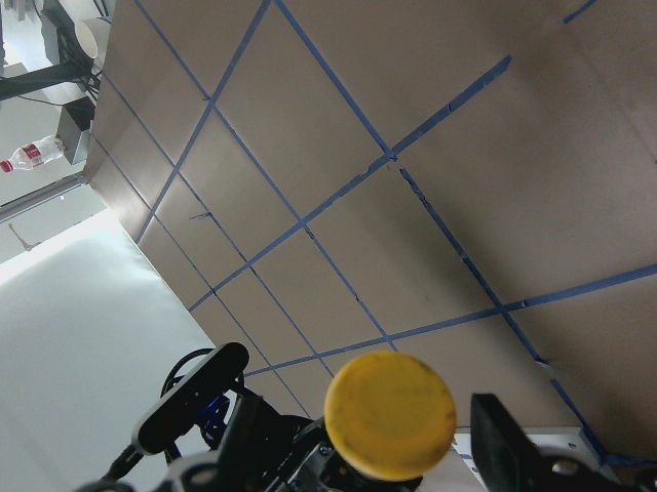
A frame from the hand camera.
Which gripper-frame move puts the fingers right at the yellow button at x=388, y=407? Head 0.5 cm right, 1.2 cm up and 1.6 cm back.
